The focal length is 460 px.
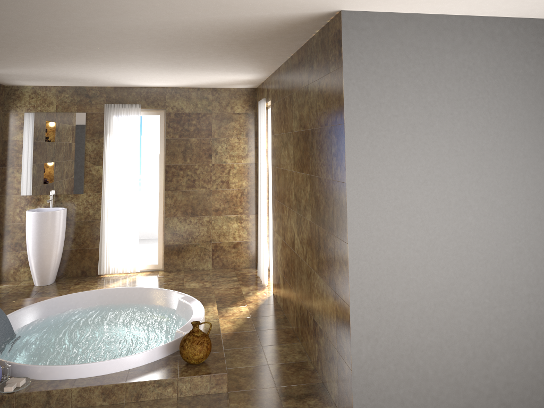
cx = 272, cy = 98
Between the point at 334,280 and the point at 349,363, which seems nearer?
the point at 349,363

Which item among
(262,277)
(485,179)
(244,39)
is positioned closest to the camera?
(485,179)

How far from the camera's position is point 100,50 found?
3966 millimetres

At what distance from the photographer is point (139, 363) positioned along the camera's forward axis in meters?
3.24

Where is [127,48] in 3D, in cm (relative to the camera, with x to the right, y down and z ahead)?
(-122, -43, 390)

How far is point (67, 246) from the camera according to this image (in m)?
5.97

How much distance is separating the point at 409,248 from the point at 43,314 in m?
3.53

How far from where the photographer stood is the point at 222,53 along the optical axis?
416cm

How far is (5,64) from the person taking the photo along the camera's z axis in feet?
15.0

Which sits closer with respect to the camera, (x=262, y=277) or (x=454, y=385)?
(x=454, y=385)

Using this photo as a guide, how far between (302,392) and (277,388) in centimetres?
17

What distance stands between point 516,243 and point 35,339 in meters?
3.78

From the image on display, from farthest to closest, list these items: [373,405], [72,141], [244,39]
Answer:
[72,141], [244,39], [373,405]

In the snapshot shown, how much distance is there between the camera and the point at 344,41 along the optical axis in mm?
2865

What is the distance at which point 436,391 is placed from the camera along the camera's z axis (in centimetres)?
273

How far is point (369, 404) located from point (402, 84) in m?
1.89

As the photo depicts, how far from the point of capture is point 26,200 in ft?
19.5

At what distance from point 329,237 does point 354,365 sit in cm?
75

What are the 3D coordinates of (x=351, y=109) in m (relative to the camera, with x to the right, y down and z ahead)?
(0.49, 0.07, 2.83)

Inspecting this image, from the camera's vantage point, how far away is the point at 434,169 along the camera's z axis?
288 centimetres

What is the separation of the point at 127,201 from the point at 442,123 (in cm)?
456

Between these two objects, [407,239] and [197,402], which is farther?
[197,402]

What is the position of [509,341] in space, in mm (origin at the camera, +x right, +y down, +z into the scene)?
(1469, 1507, 2843)
